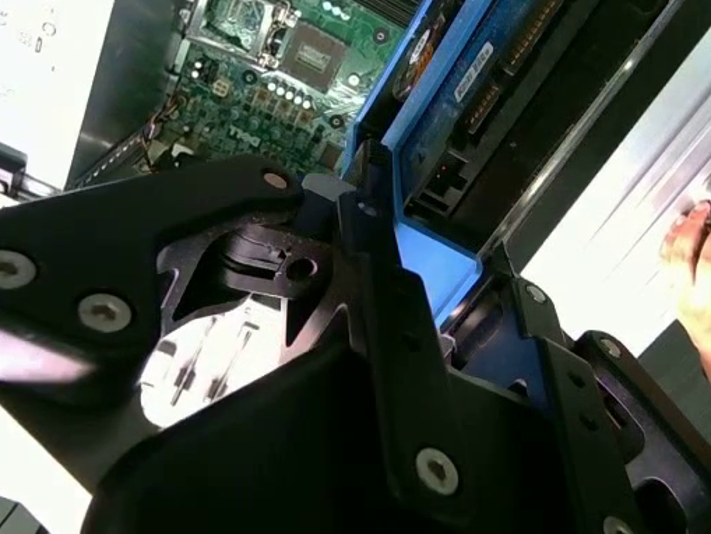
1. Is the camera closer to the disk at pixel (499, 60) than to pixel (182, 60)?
Yes
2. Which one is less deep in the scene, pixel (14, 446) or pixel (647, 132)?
Pixel (14, 446)
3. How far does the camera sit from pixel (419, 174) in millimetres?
Around 139 millimeters
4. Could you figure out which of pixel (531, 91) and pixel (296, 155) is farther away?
Pixel (296, 155)
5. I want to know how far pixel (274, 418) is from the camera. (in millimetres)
Around 72 millimeters
